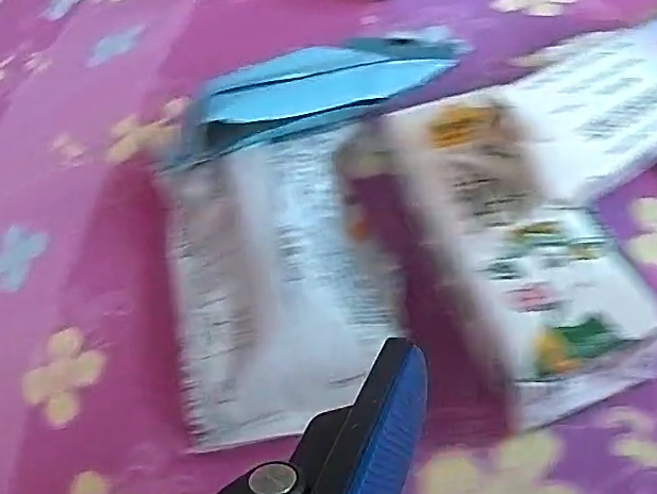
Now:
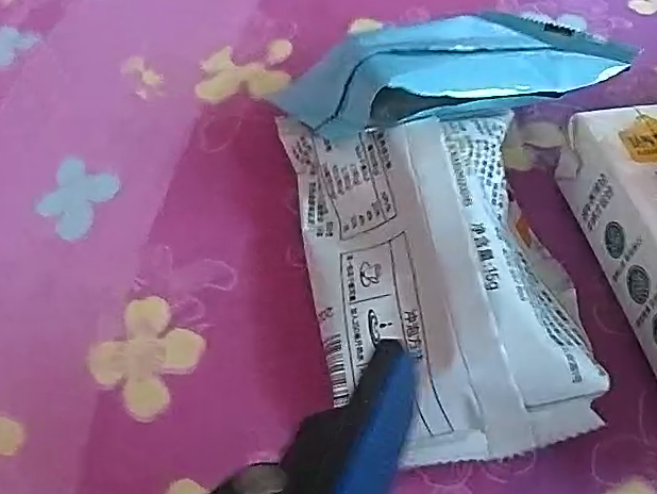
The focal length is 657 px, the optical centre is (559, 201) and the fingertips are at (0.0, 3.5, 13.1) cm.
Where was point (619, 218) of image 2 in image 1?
[417, 203]
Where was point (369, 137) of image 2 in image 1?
[211, 167]
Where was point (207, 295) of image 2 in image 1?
[109, 320]
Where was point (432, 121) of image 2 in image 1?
[261, 144]
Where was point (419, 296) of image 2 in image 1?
[247, 296]
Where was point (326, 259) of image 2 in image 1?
[186, 275]
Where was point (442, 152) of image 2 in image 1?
[263, 169]
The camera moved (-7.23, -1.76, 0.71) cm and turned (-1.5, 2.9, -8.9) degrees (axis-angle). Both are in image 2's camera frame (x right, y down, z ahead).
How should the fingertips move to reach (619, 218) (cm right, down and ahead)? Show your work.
Same point in image 1: (417, 203)
Lens distortion: small
Without the rotation = (417, 203) rotated by (1.5, -2.9, 8.9) degrees = (385, 161)
Parallax in x = 385 - 619 = -234 px
Pixels from centre = 385 - 559 = -174 px
Depth = (focal length * move right - pixels from centre * move ahead) / parallax = (657 * (-7.23) - (-174) * 0.71) / (-234) = (-4750.11 - (-123.54)) / (-234) = -4626.57 / (-234) = 19.8 cm
Right of the camera = (x - centre x) * depth / focal length = (619 - 559) * 19.8 / 657 = 1.8 cm
Down from the camera = (y - centre y) * depth / focal length = (218 - 201) * 19.8 / 657 = 0.5 cm
Offset = (right, down, depth) - fingertips = (1.8, 0.5, 19.8) - (0.0, 3.5, 13.1) = (1.8, -3.0, 6.7) cm
Would closing now pinch that exact spot? no
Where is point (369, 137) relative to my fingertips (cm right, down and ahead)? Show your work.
Same point in image 1: (211, 167)
Lens distortion: too large to triangulate
Estimated depth: about 19.9 cm
Right of the camera: about -6.0 cm
Down from the camera: about -2.0 cm
Offset = (right, down, depth) - fingertips = (-6.0, -2.0, 19.9) - (0.0, 3.5, 13.1) = (-6.0, -5.5, 6.8) cm
Would closing now pinch that exact spot? no
